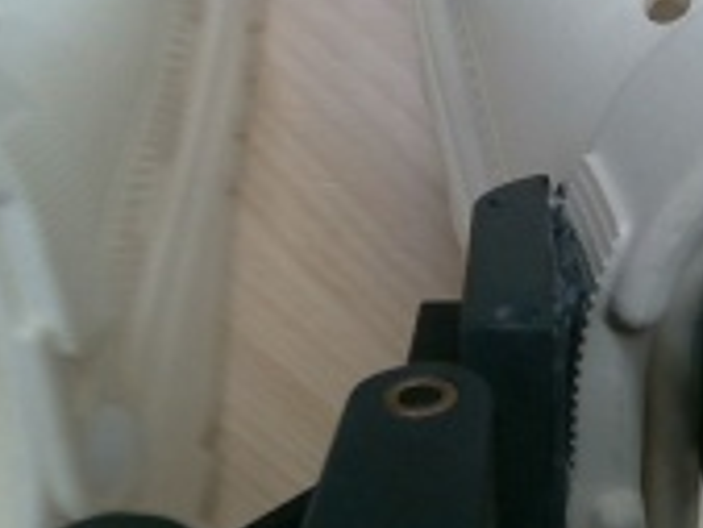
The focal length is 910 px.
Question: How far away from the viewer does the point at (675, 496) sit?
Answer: About 9.1 cm from the camera.

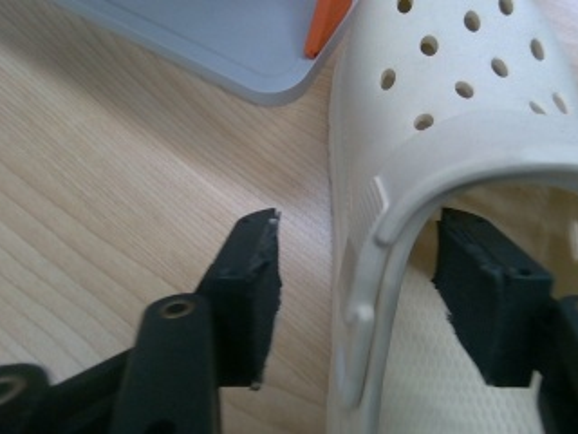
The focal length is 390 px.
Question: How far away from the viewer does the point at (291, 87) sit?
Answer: About 20.2 cm from the camera.

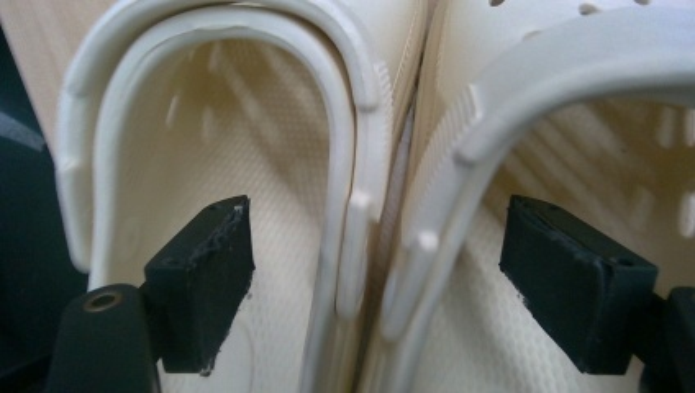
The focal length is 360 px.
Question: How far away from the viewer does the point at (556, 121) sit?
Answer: About 15.8 cm from the camera.

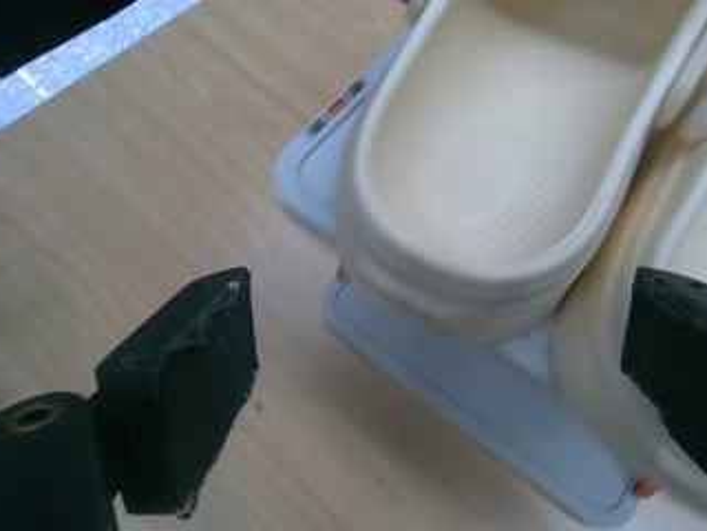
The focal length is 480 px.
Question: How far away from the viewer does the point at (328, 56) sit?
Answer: About 44.6 cm from the camera.

